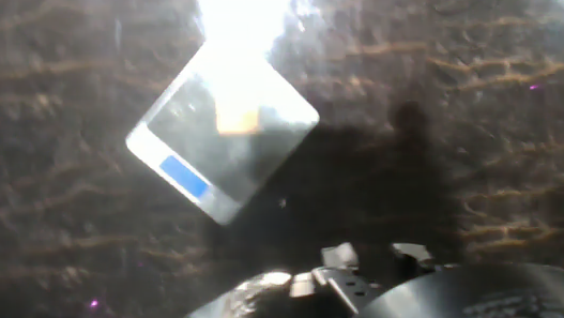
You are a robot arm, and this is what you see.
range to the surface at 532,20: 40 centimeters
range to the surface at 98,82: 40 centimeters
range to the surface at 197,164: 40 centimeters
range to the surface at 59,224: 42 centimeters
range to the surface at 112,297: 44 centimeters
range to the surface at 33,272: 43 centimeters
